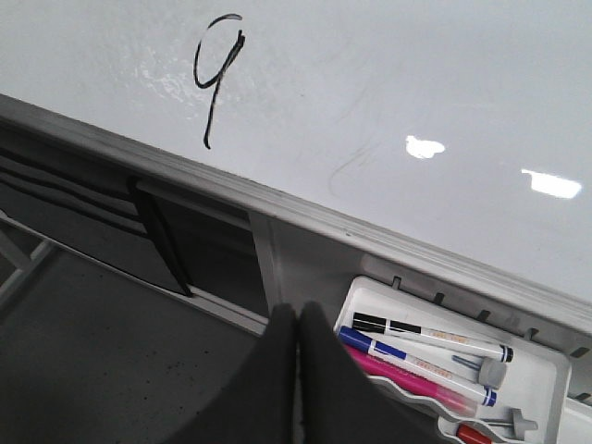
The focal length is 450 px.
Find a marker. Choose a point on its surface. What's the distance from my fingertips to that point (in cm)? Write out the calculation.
Where the fingertips would meet: at (302, 335), depth ≈ 11.7 cm
Marker: at (364, 323), depth ≈ 43.2 cm
Forward = object depth - fingertip depth = 43.2 - 11.7 = 31.5 cm
Right of the fingertips ≈ 6.2 cm
Down from the fingertips ≈ 7.4 cm
Distance = √(forward² + right² + down²) = √(31.5² + 6.2² + 7.4²) = 32.9 cm
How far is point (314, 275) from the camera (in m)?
0.486
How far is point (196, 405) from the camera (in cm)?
106.5
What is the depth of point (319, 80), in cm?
30.1
